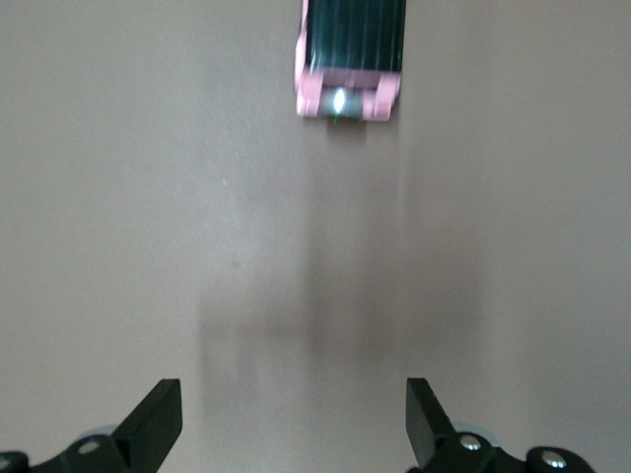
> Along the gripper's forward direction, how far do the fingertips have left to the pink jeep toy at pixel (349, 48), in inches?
The approach-axis offset between the TCP and the pink jeep toy at pixel (349, 48) is 1.0in.
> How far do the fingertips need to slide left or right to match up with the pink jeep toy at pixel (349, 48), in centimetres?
Laterally, the pink jeep toy at pixel (349, 48) lies away from the gripper tips by 2.5cm right.
